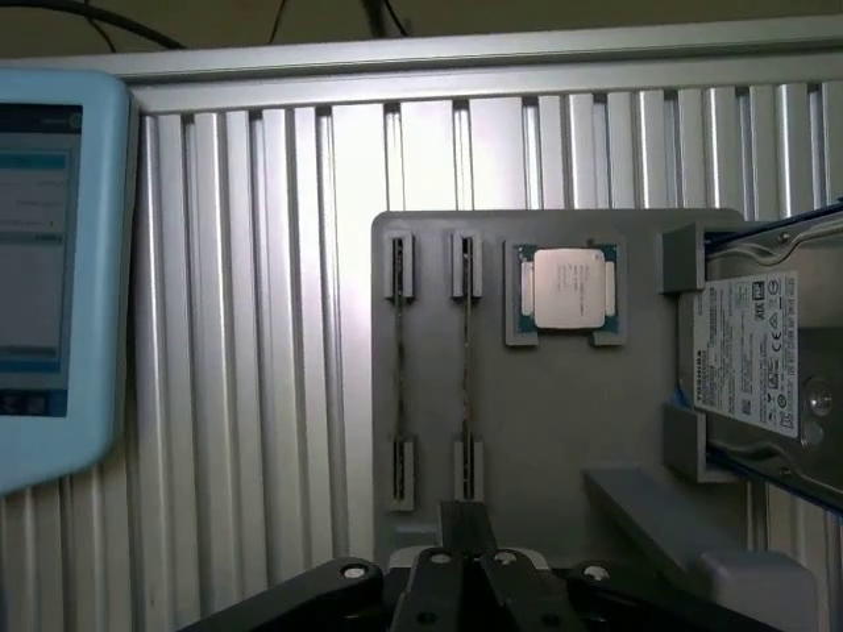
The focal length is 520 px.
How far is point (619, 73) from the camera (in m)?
0.295
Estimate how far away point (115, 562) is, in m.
0.300
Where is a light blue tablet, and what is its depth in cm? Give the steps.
Position in the image: (69, 124)
Opposite edges: (68, 71), (68, 472)
Apparent size = 472 − 71 = 401 px
Physical size ≈ 20.9 cm
Distance from the camera = focal length × physical size / apparent size = 520 × 20.9 / 401 = 27.1 cm
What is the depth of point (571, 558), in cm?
28.6
